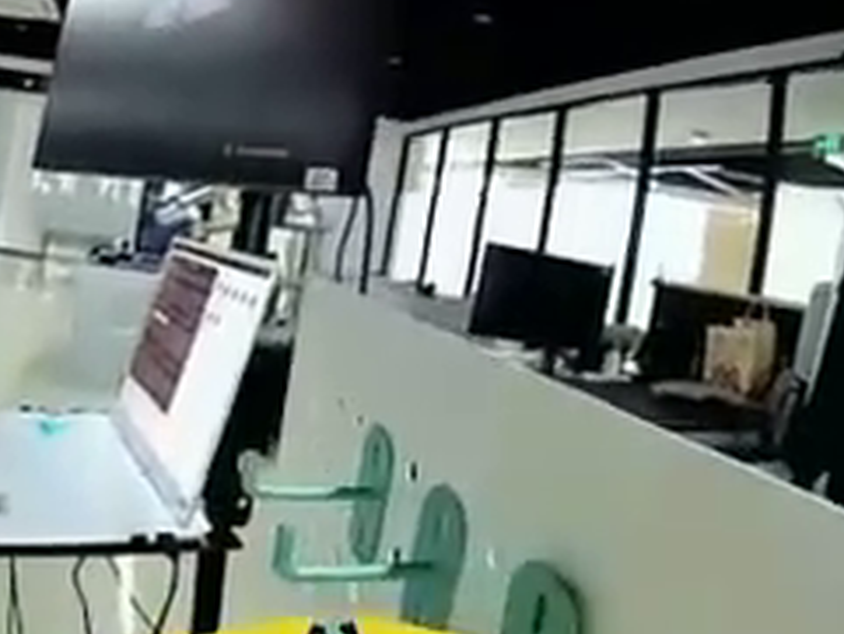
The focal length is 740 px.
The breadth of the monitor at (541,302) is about 0.36 m.
